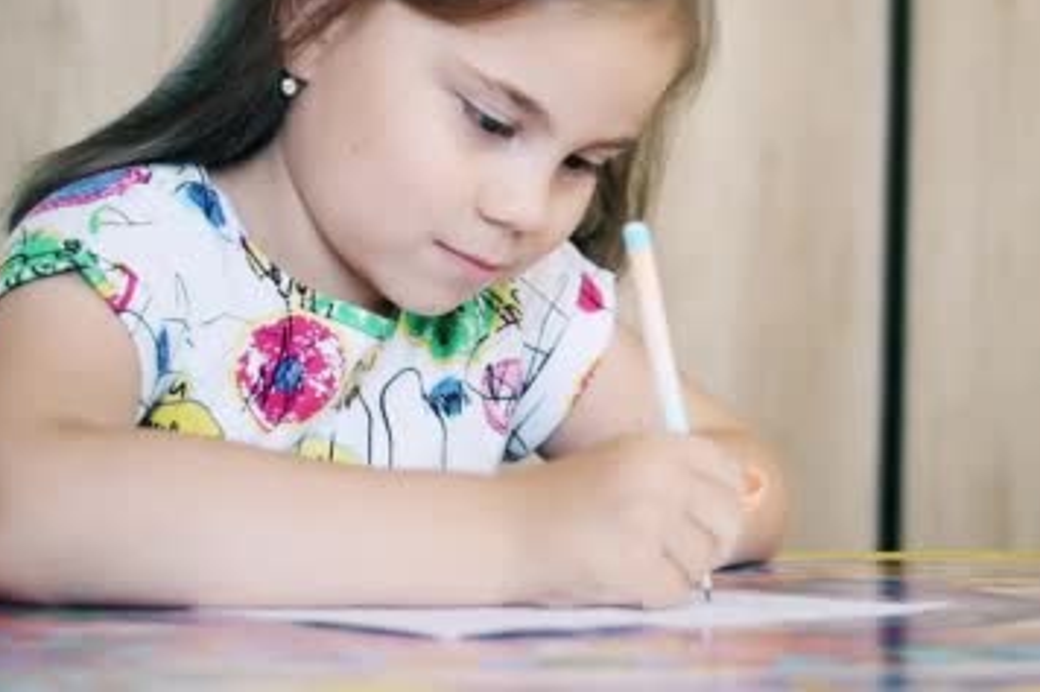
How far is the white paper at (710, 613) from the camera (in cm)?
67.8
